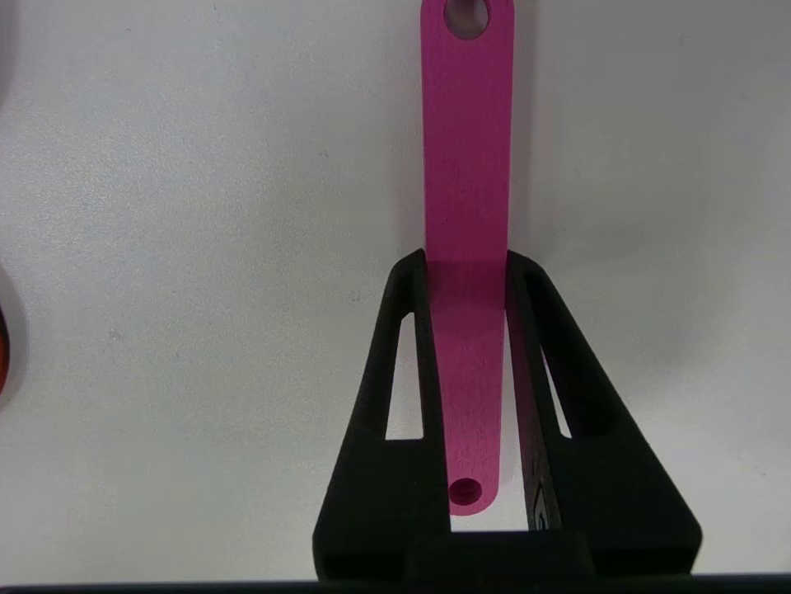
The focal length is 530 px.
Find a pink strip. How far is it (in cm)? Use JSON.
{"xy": [465, 63], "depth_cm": 9.7}
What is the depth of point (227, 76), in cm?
11.1
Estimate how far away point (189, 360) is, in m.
0.14
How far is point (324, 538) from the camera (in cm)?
6.6
